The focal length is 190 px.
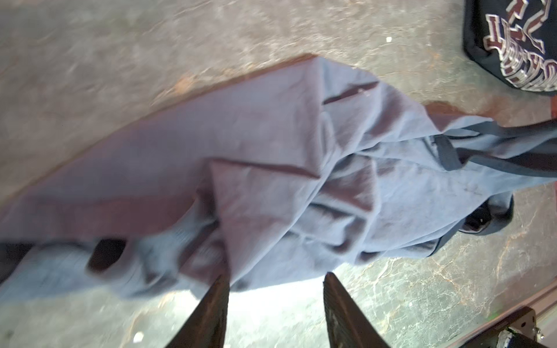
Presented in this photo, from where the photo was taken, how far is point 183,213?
157 mm

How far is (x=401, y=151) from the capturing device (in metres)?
0.239

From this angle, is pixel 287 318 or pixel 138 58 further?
pixel 287 318

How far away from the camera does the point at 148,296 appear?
0.141m

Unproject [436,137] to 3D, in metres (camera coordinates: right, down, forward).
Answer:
(0.207, -0.042, 0.252)

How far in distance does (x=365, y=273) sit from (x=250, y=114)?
23.0 cm

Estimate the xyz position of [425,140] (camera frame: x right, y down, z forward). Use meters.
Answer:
(0.189, -0.038, 0.249)

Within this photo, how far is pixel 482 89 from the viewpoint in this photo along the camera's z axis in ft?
1.111

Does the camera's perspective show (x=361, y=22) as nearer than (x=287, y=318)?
No

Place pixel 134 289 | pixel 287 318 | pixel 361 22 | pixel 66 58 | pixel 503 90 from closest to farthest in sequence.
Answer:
pixel 134 289, pixel 66 58, pixel 287 318, pixel 361 22, pixel 503 90

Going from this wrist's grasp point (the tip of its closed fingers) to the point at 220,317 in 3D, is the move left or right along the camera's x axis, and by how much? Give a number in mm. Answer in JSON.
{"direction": "left", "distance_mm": 22}

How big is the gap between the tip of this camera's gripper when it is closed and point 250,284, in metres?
0.099

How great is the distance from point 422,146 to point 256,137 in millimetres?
214

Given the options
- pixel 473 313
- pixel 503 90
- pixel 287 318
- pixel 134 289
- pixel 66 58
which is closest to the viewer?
pixel 134 289

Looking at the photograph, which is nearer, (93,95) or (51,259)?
(51,259)

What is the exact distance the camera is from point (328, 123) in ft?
0.593

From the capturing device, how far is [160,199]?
0.162 meters

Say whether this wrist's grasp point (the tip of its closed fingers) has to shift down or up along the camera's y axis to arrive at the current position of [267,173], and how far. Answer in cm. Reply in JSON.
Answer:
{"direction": "up", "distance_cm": 5.0}

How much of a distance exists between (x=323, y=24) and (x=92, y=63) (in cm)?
23.6

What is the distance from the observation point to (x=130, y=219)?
0.147 metres

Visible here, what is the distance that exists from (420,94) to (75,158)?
40.9 cm

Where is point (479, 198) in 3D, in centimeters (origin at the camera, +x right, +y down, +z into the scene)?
(28.3, 3.4, 27.2)

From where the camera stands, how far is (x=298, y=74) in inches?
8.01

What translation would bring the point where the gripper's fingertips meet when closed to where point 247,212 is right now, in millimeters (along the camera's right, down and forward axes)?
(-22, -21, 60)

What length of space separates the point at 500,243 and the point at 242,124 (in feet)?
1.625

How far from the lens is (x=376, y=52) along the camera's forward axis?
0.262 m

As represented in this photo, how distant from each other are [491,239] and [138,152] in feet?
1.775
